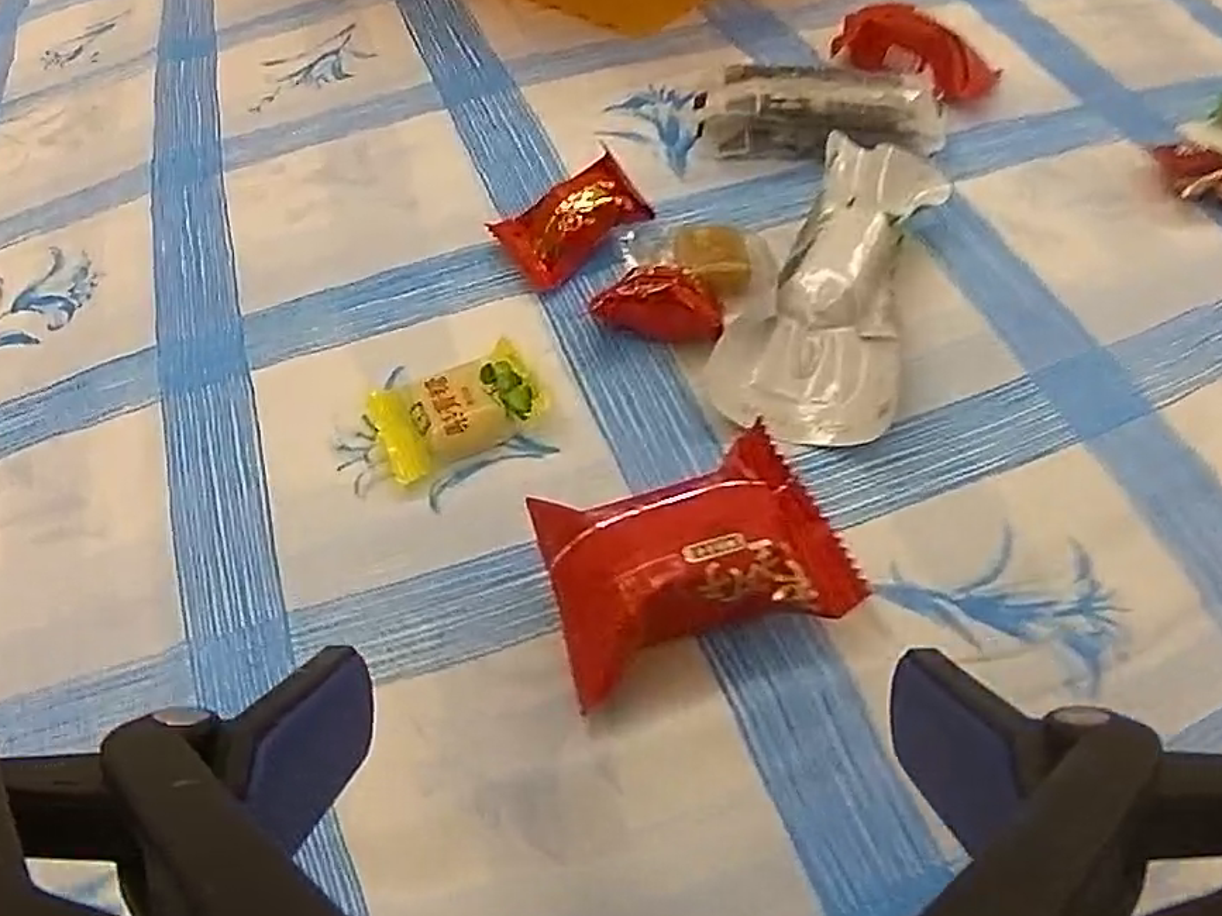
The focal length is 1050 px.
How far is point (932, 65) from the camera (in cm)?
37.7
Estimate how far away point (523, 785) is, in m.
0.22
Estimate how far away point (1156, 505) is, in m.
0.26
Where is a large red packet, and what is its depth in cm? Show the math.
Position in the image: (735, 543)
Endpoints: (558, 605), (817, 507)
Apparent size = sqrt((817 - 558)^2 + (605 - 507)^2) = 277 px
Actual size: about 6.3 cm
Depth = focal length * actual size / apparent size = 1050 * 6.3 / 277 = 23.9 cm
